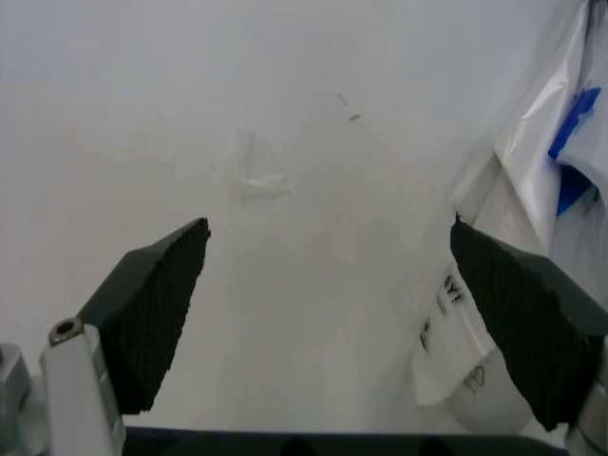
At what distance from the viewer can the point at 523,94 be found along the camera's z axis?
0.351 meters

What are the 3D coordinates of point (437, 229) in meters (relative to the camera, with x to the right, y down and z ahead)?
(0.174, 0.000, 0.400)

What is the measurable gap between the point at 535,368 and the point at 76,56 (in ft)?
1.316

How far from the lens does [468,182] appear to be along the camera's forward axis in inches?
14.94

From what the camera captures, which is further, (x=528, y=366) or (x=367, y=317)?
(x=367, y=317)

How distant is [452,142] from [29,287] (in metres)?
0.544

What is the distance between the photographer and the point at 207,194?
0.365m

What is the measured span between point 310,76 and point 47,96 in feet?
0.903

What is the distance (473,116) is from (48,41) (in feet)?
1.493

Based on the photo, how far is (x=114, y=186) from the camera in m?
0.352

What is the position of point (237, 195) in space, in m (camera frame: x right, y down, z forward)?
(-0.079, -0.030, 0.367)

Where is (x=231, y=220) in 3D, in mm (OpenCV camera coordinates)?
(-89, -8, 377)

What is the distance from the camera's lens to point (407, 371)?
18.70 inches

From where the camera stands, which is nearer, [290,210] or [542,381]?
[542,381]

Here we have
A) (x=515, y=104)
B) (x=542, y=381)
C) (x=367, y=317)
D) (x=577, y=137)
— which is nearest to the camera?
(x=542, y=381)

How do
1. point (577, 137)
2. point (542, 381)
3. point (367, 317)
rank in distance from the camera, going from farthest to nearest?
point (367, 317)
point (577, 137)
point (542, 381)

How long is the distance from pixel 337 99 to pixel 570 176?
0.781 ft

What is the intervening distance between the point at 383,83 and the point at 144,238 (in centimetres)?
31.5

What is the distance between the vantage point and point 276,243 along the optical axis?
0.392 m

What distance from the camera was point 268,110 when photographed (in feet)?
1.110

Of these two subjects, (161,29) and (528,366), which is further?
(161,29)

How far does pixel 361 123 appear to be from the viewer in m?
0.350

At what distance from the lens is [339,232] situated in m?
0.393
